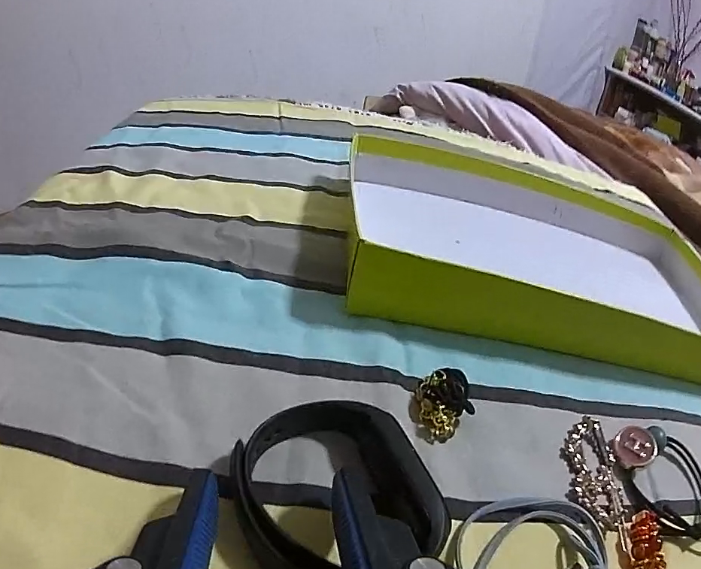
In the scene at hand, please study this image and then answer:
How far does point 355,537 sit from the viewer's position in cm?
8.5

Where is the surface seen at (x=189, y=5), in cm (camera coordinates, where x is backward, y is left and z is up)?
(-100.5, 37.4, 75.4)

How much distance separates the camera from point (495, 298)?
0.608ft

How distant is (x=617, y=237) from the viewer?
1.075 feet

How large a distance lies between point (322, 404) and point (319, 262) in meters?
0.09

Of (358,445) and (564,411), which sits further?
(564,411)

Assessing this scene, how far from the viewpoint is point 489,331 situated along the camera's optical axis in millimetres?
197

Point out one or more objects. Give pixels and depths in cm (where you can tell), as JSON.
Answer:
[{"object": "empty lime-green box", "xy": [542, 288], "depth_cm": 18.1}, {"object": "black hair tie", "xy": [678, 484]}, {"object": "rhinestone clip", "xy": [591, 473], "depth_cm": 15.1}, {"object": "gold-black charm", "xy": [438, 405], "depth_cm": 15.7}, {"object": "black wristband", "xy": [316, 446], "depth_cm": 14.0}]

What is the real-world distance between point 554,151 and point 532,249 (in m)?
0.41

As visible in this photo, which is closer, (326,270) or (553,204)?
(326,270)

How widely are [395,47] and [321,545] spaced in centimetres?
154.8

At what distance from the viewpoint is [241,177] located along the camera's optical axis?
0.29 meters

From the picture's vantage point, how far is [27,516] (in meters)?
0.10

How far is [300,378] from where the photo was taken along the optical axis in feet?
0.53

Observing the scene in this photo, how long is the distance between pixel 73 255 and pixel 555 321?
22.4 cm

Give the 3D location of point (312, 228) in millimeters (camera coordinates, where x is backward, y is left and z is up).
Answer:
(-249, 20, 31)

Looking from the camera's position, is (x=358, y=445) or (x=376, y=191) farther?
(x=376, y=191)

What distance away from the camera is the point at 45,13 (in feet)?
2.66
